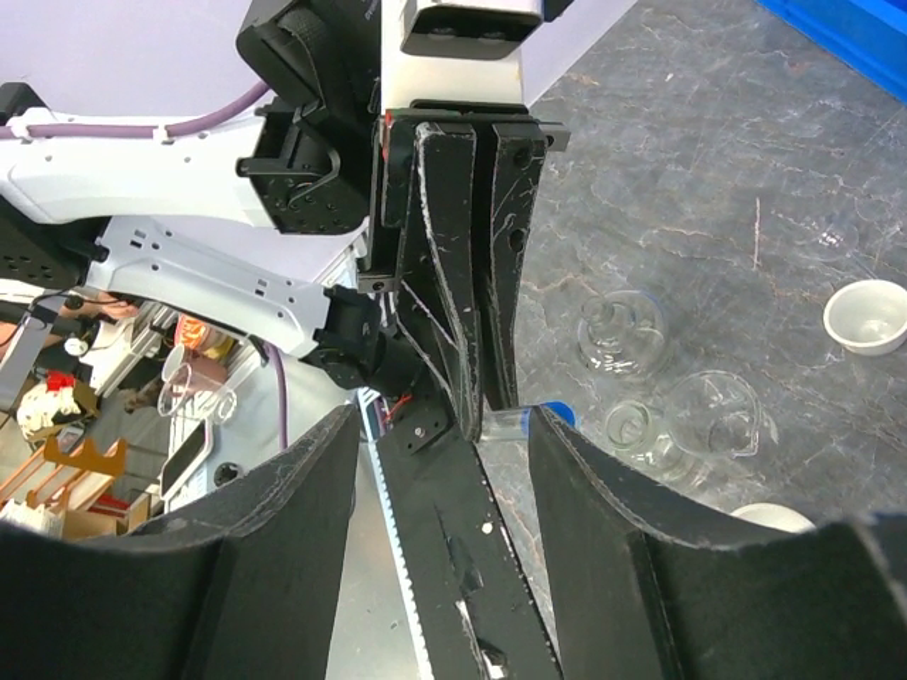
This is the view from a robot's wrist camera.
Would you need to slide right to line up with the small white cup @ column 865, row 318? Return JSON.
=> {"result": true}
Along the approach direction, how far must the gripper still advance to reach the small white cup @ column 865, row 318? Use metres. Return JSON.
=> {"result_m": 0.154}
